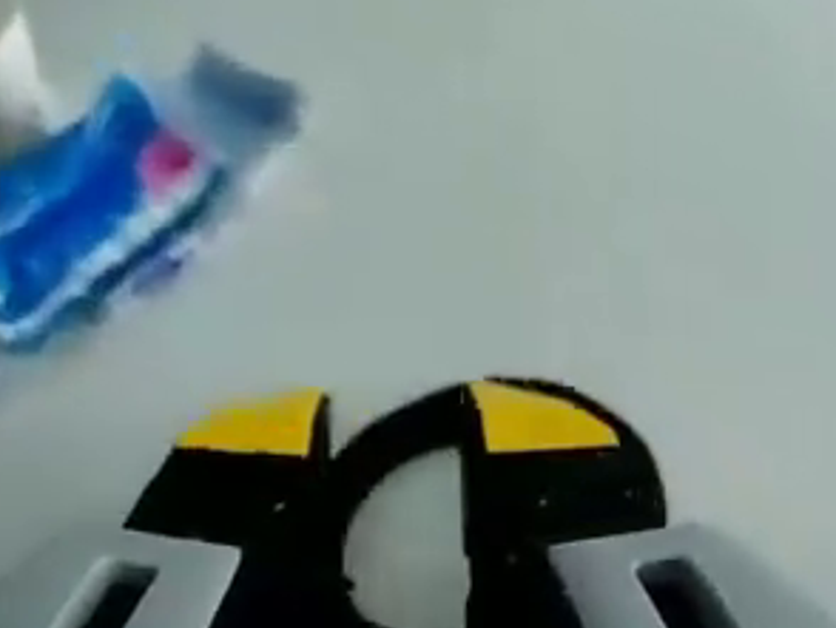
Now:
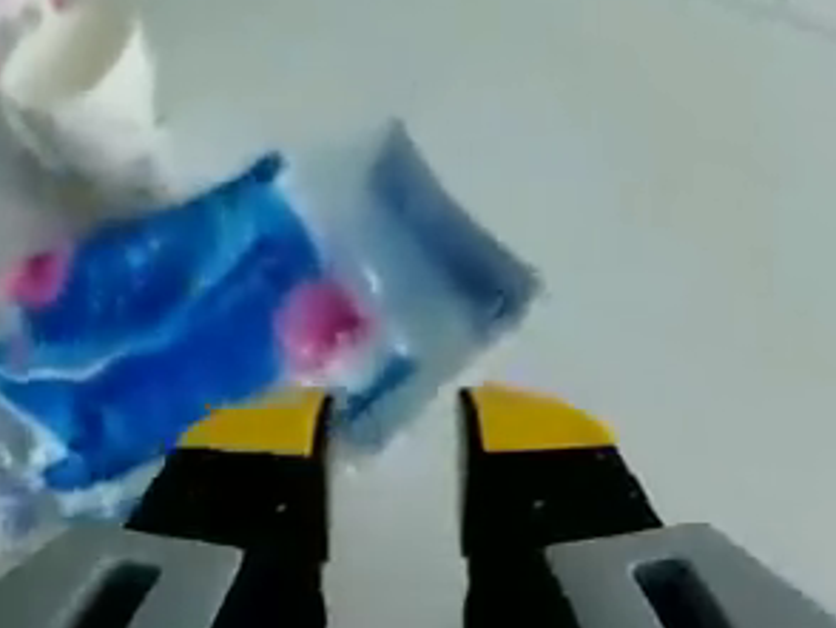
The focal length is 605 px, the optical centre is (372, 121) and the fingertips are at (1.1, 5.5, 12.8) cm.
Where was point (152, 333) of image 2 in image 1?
[56, 189]
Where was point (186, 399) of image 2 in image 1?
[83, 231]
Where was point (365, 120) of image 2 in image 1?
[188, 53]
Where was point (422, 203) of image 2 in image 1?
[224, 79]
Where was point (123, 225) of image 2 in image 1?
[25, 154]
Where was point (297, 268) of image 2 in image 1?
[146, 133]
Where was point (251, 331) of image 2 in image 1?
[121, 174]
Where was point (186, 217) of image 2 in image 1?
[68, 135]
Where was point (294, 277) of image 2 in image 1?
[145, 139]
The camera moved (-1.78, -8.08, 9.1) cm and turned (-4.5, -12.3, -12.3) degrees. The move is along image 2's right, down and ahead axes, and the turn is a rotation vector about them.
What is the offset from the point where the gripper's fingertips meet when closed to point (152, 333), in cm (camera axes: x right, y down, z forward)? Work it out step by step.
Match in image 1: (56, 189)
Lens distortion: too large to triangulate
Depth ~ 17.2 cm
Right of the camera ~ -6.9 cm
Down from the camera ~ 6.7 cm
From the fingertips = (right, down, depth) - fingertips = (-6.9, 6.7, 17.2) - (1.1, 5.5, 12.8) = (-8.0, 1.2, 4.4) cm
Is that point where the fingertips would close? no
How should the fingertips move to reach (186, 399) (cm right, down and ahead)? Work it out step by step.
Match in image 1: (83, 231)
Lens distortion: too large to triangulate
Depth ~ 16.7 cm
Right of the camera ~ -5.8 cm
Down from the camera ~ 8.6 cm
From the fingertips = (right, down, depth) - fingertips = (-5.8, 8.6, 16.7) - (1.1, 5.5, 12.8) = (-6.9, 3.1, 3.9) cm
Is that point where the fingertips would close? no
